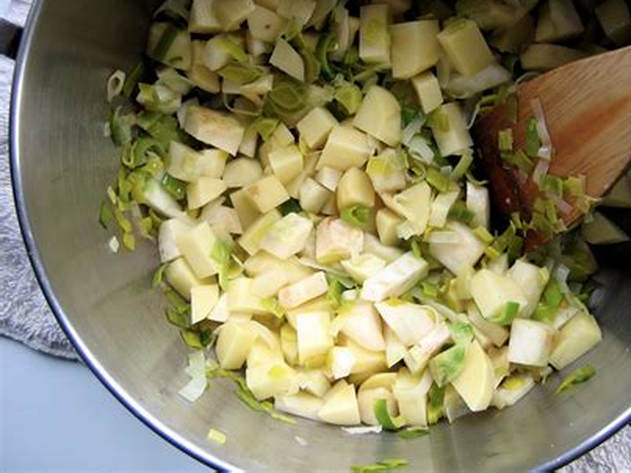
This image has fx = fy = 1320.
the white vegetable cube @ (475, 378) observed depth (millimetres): 488
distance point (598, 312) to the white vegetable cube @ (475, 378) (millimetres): 58
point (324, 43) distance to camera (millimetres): 515
